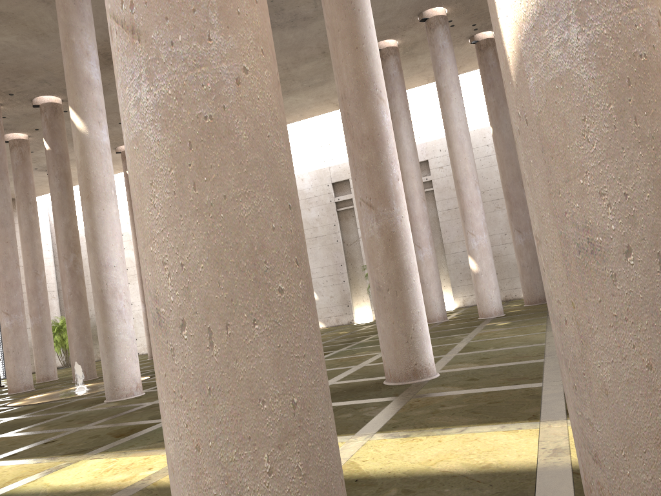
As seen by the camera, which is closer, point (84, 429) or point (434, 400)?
point (434, 400)

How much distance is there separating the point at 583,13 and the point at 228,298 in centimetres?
207

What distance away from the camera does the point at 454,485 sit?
4.05 m

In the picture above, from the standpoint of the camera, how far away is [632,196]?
2.55m

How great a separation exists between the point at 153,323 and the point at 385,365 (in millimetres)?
6757

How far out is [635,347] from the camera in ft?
8.32

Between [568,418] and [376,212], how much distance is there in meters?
4.42

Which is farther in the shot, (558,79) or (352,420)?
(352,420)

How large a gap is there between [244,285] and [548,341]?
31.4ft

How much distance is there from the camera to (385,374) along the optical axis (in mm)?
8963

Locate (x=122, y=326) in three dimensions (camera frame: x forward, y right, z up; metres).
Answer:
(12.87, -4.68, -1.76)

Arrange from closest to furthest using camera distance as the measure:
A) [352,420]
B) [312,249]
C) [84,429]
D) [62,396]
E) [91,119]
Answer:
[352,420] → [84,429] → [91,119] → [62,396] → [312,249]

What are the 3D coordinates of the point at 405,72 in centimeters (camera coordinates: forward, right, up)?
(2466, 321, 755)

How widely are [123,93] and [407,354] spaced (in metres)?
6.80

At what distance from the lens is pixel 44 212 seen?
3655 cm

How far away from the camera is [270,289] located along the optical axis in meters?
2.47

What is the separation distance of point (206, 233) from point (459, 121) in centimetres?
1781

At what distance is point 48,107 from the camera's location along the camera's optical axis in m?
21.2

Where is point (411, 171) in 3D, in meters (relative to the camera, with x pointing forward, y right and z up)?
(20.83, 2.95, 2.78)

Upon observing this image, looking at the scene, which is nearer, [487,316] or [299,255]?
[299,255]

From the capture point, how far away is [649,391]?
2.51 meters

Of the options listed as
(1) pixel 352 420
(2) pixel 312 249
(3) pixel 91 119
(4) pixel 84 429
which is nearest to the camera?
(1) pixel 352 420

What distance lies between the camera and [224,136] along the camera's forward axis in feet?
8.14
